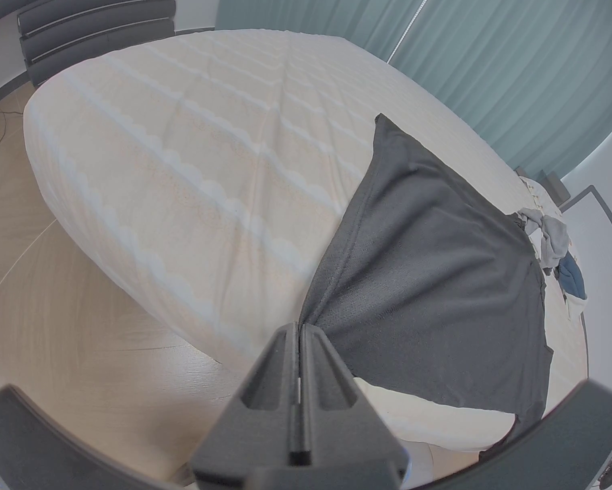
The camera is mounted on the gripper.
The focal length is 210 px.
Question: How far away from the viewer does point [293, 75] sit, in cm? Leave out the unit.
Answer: 32.1

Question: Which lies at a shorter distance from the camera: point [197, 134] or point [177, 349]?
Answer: point [197, 134]

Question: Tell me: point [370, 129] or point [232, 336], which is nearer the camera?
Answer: point [232, 336]

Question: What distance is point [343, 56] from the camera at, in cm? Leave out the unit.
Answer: 57.6

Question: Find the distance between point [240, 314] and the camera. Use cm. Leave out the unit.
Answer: 13.9

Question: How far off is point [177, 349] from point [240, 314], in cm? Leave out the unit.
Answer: 43.2

